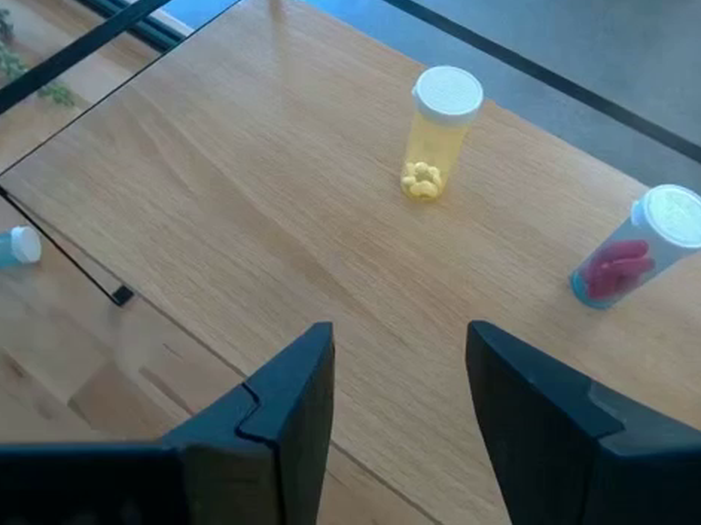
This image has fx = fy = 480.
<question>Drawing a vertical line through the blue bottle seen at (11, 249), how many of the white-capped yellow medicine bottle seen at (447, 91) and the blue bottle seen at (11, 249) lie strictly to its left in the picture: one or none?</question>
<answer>None.</answer>
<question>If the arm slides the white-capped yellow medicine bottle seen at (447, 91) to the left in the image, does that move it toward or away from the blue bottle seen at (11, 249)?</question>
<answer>Toward.</answer>
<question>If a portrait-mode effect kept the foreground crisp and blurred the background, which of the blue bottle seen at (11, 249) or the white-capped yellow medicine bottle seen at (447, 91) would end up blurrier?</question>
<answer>The blue bottle.</answer>
